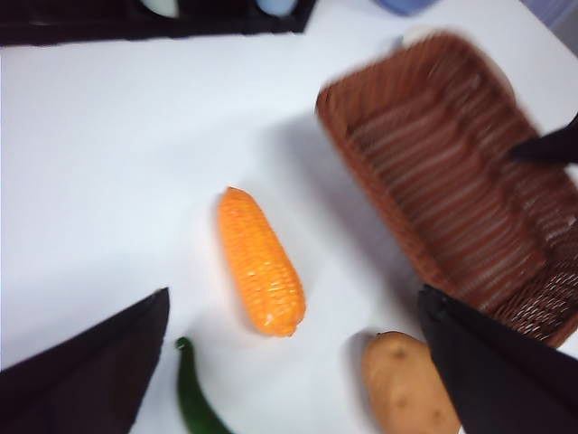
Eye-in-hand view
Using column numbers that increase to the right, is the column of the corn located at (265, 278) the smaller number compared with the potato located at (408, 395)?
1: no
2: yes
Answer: 2
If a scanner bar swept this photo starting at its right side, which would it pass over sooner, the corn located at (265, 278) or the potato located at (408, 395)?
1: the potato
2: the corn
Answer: 1
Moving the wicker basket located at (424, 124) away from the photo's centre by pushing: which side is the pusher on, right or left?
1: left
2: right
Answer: 1
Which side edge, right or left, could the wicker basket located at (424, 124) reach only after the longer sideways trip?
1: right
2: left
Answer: 2
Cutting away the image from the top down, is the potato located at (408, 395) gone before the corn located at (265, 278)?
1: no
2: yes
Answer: 1
